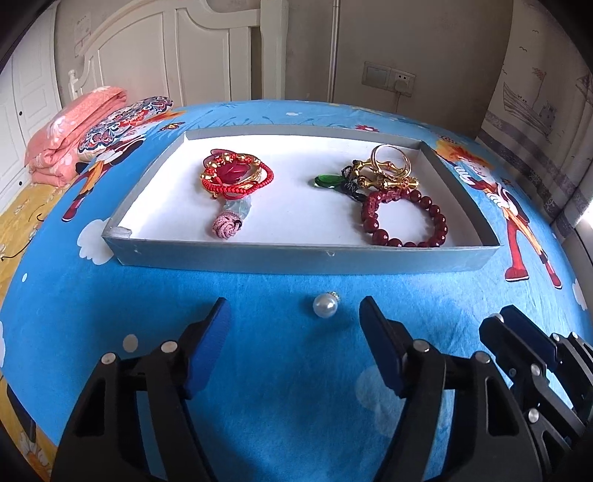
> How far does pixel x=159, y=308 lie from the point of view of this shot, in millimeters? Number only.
123
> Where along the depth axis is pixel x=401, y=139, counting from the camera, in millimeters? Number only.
235
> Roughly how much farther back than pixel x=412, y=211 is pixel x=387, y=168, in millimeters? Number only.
37
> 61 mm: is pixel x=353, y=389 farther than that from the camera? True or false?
true
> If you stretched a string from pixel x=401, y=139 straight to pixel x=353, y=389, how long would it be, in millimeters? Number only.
262
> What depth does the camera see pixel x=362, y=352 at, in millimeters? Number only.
112
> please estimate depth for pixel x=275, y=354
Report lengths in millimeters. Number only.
111
